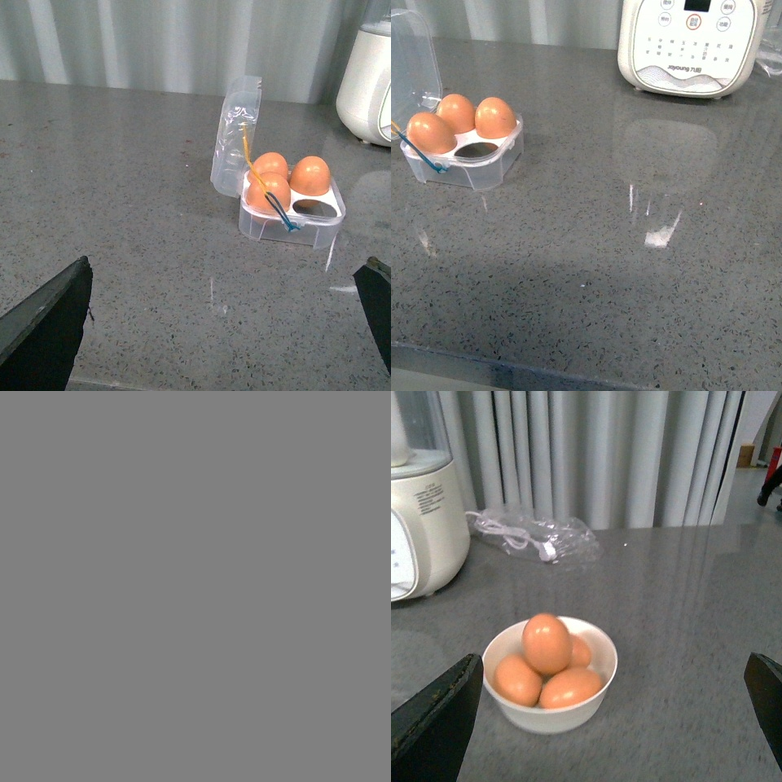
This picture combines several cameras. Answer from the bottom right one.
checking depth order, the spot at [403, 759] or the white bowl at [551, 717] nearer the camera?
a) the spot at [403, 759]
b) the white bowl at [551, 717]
a
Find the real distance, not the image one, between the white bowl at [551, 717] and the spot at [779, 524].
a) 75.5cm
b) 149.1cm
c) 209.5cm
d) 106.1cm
a
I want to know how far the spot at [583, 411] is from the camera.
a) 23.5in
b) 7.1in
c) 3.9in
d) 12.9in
a
